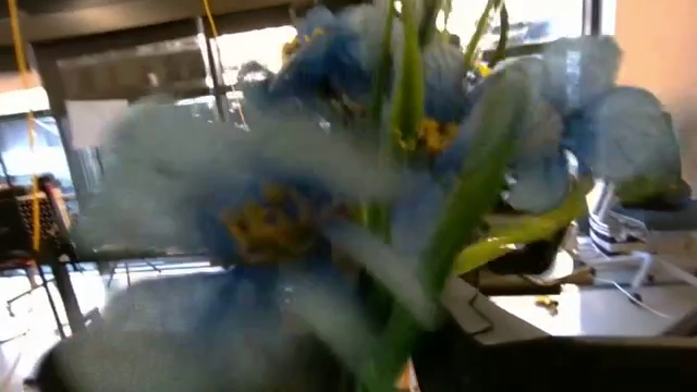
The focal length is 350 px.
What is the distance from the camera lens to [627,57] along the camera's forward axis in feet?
8.648

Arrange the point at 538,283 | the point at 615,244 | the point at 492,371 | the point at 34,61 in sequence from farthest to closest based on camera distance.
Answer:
the point at 34,61 > the point at 615,244 > the point at 538,283 > the point at 492,371

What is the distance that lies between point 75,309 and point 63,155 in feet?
4.896

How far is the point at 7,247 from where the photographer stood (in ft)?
5.721

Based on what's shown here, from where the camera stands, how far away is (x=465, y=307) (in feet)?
0.220

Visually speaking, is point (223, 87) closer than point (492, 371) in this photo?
No

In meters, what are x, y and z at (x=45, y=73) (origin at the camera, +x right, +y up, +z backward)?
(-2.570, 1.055, -2.924)

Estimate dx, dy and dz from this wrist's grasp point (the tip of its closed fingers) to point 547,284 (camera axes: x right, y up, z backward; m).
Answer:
(0.430, -0.173, -0.680)

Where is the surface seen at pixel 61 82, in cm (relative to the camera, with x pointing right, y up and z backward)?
(-246.9, 99.7, -296.5)

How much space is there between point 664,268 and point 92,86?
462.2 cm

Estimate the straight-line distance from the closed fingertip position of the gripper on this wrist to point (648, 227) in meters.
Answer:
2.729

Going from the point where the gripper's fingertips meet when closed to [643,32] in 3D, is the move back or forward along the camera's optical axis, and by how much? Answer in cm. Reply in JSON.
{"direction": "forward", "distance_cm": 244.9}

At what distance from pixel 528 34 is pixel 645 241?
1.864m

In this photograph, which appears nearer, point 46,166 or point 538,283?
point 538,283

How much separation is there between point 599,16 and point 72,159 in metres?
4.564

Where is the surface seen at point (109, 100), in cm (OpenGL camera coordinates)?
(-212.6, 86.5, -306.2)

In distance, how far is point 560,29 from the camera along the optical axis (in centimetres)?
293.3

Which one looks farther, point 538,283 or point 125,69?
point 125,69

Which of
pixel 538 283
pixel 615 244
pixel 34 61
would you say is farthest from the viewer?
pixel 34 61

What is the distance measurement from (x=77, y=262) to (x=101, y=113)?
167.8 cm

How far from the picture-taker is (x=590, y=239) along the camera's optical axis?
9.233 feet

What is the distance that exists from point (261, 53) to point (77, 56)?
1537 millimetres

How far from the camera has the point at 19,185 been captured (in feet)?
5.473

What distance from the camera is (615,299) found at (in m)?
2.122

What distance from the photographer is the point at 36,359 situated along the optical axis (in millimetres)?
2292

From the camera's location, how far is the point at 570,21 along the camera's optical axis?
2.903 meters

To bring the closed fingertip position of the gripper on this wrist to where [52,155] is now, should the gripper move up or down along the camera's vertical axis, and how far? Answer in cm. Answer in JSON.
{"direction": "up", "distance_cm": 40.1}
